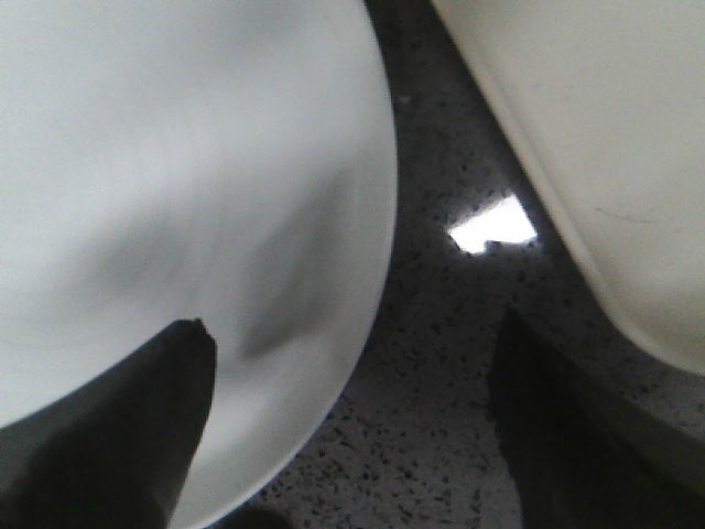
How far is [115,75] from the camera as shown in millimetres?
131

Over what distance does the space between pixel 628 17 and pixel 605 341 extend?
0.074 m

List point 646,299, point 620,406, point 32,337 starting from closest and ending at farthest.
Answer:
1. point 620,406
2. point 646,299
3. point 32,337

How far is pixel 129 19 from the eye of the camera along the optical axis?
0.129 m

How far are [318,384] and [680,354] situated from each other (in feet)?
0.272

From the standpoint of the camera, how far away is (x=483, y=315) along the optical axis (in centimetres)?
13.3

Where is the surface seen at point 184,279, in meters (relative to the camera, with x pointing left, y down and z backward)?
(0.043, 0.010, -0.137)

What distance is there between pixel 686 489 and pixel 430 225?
78 millimetres

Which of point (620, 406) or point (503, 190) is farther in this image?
point (503, 190)

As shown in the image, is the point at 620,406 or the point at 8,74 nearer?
the point at 620,406

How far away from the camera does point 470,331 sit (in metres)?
0.134

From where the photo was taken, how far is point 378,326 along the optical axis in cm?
13.5

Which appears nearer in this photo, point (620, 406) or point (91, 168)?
point (620, 406)

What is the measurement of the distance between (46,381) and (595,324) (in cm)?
14.1

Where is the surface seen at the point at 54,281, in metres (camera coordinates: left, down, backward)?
(0.077, 0.011, -0.140)

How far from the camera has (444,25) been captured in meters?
0.125

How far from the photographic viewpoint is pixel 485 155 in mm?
128

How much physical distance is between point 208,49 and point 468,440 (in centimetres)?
11.6

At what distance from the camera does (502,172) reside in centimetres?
12.8

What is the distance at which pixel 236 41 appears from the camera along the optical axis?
0.129 metres

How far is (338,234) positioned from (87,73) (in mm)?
72

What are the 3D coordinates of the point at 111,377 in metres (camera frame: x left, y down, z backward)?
(0.039, 0.022, -0.088)

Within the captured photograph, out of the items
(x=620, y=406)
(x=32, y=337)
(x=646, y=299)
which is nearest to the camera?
(x=620, y=406)
